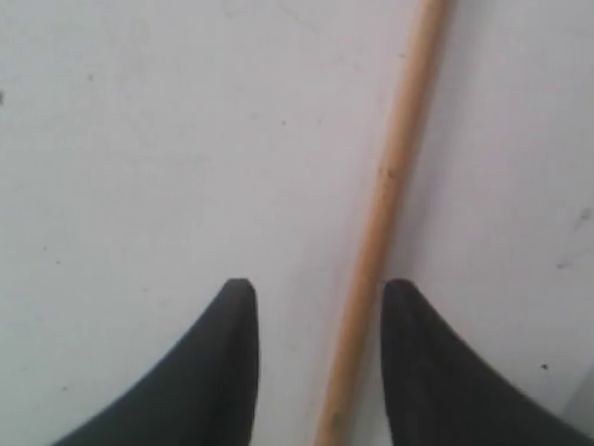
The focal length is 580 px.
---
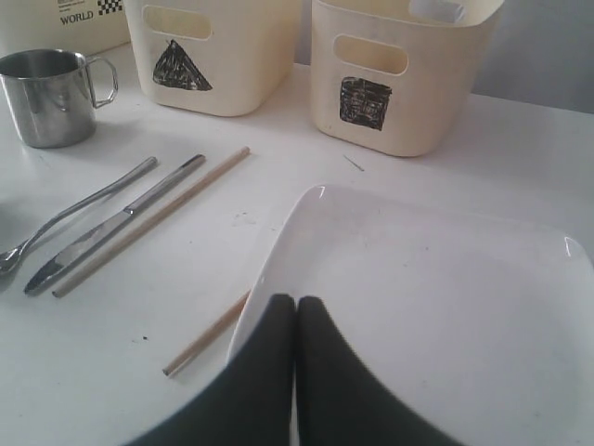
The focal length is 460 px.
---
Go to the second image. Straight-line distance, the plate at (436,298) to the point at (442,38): 23.9 cm.
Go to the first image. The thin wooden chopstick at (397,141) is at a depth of 14.7 cm.
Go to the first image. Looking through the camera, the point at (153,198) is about 14.9 cm away.
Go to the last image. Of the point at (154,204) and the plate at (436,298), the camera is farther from the point at (154,204).
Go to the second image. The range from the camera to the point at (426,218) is 42.4 cm.
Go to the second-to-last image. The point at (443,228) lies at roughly 15.2 cm from the camera.
